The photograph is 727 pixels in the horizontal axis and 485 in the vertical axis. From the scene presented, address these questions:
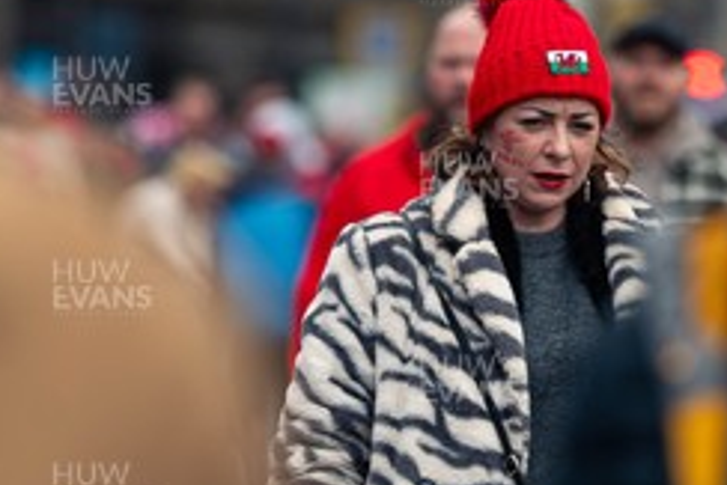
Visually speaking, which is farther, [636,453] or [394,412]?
[394,412]

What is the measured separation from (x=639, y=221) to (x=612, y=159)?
0.70ft

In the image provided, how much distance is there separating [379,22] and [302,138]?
10927 millimetres

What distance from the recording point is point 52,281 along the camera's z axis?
63.8 inches

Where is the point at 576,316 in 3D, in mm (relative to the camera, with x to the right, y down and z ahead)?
(320, 112, 5741)

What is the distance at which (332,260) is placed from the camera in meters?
5.88

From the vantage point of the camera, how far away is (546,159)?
19.1 ft

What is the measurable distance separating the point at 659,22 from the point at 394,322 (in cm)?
427

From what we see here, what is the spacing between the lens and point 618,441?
347cm

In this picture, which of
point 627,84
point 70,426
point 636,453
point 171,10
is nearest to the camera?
point 70,426

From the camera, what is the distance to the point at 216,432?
1.65 m

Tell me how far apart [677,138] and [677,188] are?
0.35 meters

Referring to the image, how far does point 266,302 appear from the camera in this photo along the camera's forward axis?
1112 centimetres

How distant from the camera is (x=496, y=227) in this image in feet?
19.0

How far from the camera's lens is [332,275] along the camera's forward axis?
5.83 meters

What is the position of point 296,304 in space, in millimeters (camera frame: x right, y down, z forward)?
(-123, 115, 7034)

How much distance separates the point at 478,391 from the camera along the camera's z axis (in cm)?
561

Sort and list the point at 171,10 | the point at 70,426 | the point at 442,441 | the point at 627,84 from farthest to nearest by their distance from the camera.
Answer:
1. the point at 171,10
2. the point at 627,84
3. the point at 442,441
4. the point at 70,426

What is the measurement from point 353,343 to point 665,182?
3.63m

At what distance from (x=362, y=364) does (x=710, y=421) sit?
2.33 meters

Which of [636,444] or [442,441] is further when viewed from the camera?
[442,441]

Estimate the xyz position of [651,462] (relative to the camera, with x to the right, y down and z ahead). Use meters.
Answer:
(0.26, 0.20, 3.43)
